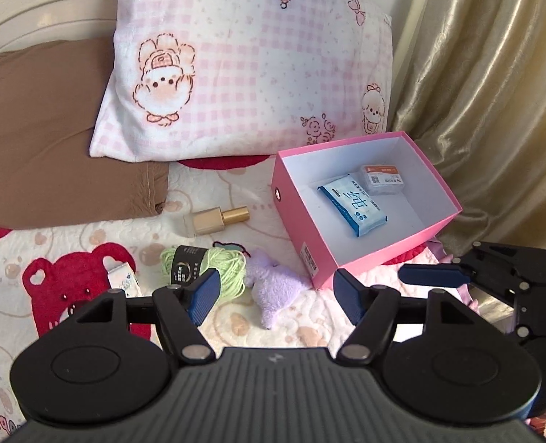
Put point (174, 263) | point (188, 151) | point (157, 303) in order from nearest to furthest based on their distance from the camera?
1. point (157, 303)
2. point (174, 263)
3. point (188, 151)

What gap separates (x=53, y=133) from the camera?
32.6 cm

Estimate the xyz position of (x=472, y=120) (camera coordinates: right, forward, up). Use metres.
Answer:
(0.549, 0.556, 0.270)

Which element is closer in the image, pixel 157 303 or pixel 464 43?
pixel 157 303

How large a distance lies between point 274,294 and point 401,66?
2.311 feet

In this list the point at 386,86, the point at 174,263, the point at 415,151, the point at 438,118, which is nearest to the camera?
the point at 174,263

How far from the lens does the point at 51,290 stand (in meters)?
0.339

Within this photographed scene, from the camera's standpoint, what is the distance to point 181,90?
362mm

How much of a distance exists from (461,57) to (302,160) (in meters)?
0.585

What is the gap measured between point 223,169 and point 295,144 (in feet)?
0.498

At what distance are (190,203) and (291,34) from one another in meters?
0.368

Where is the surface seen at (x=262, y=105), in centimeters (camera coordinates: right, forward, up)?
(-2.0, 46.2, 21.0)

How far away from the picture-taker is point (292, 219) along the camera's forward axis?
42.2 cm

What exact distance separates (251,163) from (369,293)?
45.0 cm

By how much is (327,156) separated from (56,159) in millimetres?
479

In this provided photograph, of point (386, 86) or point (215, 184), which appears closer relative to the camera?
point (215, 184)

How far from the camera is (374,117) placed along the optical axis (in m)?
0.570

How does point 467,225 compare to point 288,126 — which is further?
point 467,225

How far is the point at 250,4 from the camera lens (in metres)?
0.355

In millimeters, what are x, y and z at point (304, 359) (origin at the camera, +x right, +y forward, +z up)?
(8, 60, -34)

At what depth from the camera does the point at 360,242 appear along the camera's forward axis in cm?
47.0

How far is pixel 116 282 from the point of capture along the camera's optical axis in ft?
1.189

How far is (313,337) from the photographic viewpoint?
1.235ft
